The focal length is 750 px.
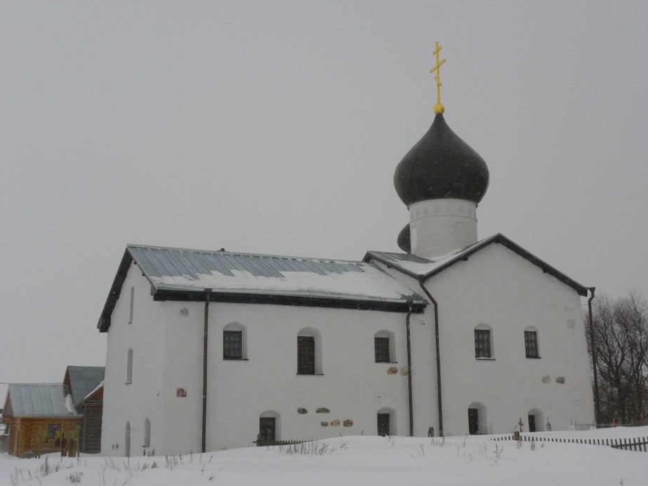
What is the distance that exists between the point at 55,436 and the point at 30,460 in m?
9.67

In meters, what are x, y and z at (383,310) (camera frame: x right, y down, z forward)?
(1.79, 2.03, 22.64)

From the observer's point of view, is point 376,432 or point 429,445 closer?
point 429,445

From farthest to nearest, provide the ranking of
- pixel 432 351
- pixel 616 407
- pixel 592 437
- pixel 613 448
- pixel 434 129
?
1. pixel 616 407
2. pixel 434 129
3. pixel 432 351
4. pixel 592 437
5. pixel 613 448

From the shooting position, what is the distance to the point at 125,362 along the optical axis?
75.4 feet

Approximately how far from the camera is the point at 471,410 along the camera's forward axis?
23337 mm

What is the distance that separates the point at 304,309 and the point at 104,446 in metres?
8.24

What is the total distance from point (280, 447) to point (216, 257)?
8.99 m

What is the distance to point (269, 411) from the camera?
20302mm

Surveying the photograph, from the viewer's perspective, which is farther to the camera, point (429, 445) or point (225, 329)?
point (225, 329)

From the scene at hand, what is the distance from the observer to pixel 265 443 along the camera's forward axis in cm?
1943

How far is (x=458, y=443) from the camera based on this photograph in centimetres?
1544

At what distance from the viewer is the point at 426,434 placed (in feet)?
72.3

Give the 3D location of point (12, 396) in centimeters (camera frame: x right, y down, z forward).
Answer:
(-1262, 622, 3055)

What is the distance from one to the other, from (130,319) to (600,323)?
34019mm

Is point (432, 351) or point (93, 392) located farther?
point (93, 392)

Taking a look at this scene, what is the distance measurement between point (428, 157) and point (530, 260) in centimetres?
522

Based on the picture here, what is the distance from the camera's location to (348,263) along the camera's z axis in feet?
84.0

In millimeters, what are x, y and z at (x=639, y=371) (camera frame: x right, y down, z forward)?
(18666, 7578, 44485)

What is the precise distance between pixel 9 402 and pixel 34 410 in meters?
2.51

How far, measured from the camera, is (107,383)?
2502 cm

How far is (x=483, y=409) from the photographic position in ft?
75.9

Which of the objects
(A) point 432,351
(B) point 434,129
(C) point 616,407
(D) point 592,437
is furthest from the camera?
(C) point 616,407
